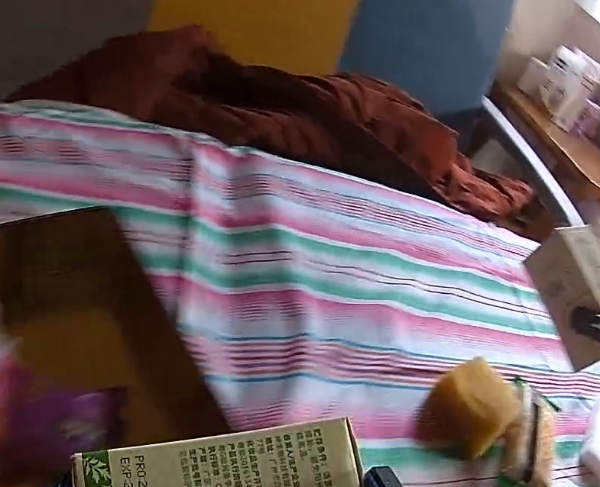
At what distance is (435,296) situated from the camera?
15.87 inches

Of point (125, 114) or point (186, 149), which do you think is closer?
point (186, 149)

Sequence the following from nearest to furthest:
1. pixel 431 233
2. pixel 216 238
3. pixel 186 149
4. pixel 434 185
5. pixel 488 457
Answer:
pixel 488 457, pixel 216 238, pixel 186 149, pixel 431 233, pixel 434 185

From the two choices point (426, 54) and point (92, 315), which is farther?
point (426, 54)

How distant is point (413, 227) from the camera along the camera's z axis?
1.546 ft

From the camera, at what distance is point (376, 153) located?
1.874 ft

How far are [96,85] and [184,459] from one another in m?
0.505

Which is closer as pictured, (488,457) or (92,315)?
(92,315)

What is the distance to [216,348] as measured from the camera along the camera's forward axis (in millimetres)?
282

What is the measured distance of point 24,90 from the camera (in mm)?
480

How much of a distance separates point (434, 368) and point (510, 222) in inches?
18.14

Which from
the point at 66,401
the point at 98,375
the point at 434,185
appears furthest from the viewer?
the point at 434,185

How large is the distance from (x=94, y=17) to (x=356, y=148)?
0.594 m

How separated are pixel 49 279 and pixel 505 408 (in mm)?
316

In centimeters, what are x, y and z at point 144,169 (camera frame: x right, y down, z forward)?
(-12.7, -6.5, 37.6)

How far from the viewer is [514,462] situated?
11.10 inches

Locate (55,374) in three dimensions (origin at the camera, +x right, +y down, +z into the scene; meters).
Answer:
(-0.133, 0.068, 0.223)

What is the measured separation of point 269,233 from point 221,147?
0.128 metres

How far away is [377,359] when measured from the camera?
1.046 feet

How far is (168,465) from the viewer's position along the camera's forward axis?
0.095 metres

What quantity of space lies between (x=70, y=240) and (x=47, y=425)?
0.388 ft

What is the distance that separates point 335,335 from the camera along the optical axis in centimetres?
31.6

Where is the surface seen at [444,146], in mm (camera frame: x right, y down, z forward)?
(205, -143, 637)
